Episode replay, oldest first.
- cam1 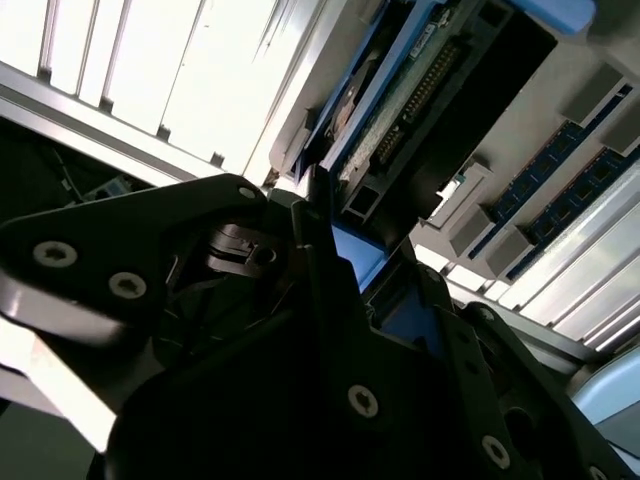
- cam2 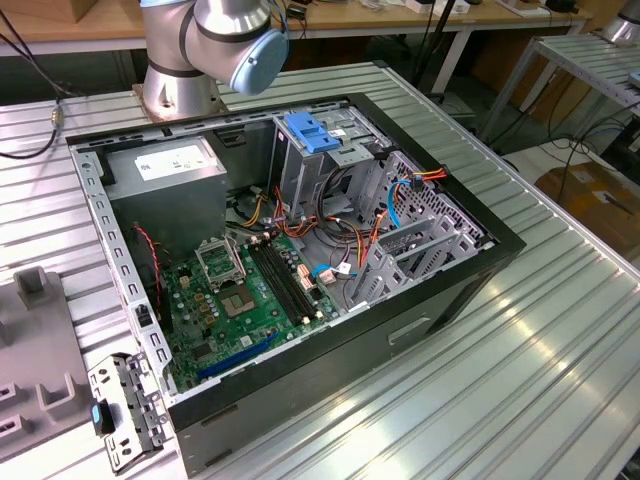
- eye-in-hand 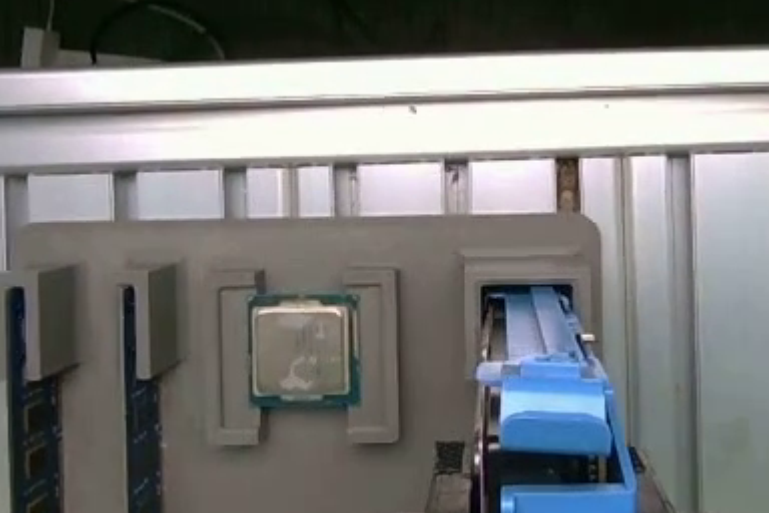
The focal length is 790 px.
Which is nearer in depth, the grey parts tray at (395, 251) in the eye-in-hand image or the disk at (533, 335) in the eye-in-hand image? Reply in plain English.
The nearer to the camera, of the grey parts tray at (395, 251) in the eye-in-hand image and the disk at (533, 335) in the eye-in-hand image, is the disk.
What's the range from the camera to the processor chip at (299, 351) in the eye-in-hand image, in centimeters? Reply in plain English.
In camera coordinates, the processor chip at (299, 351) in the eye-in-hand image has a depth of 26.6cm.
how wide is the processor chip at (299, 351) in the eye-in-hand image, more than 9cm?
Nope.
